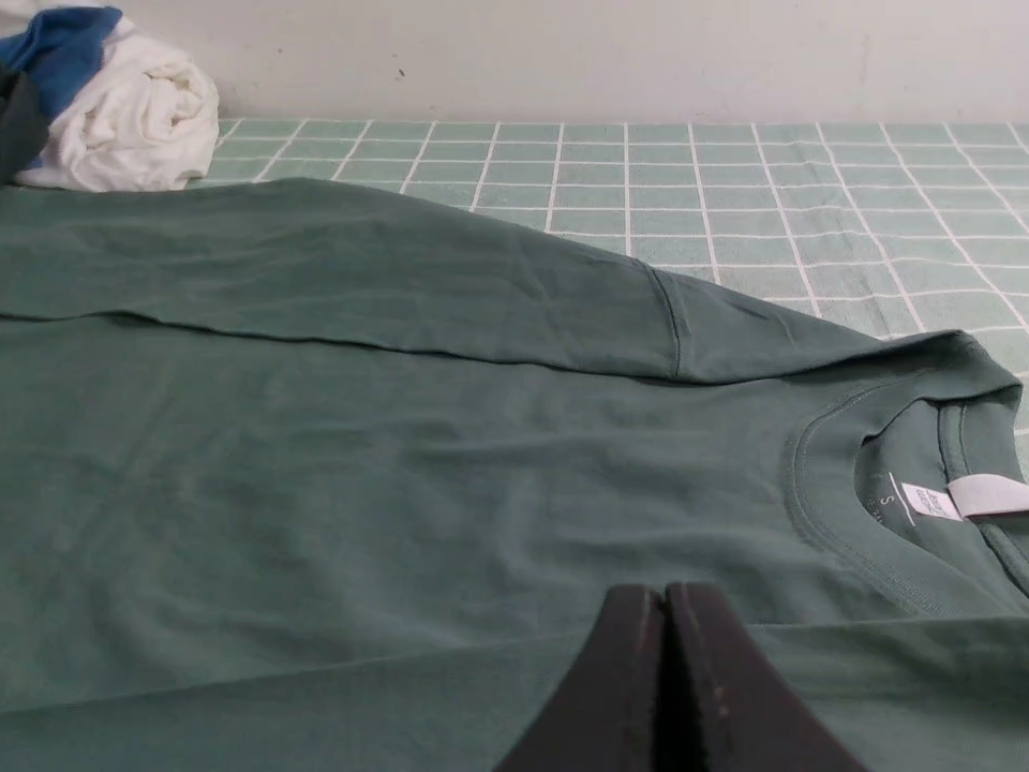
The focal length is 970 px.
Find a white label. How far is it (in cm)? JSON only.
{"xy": [928, 500], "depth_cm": 36.7}
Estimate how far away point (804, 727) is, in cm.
8.3
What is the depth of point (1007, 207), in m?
0.611
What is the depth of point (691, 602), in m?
0.109
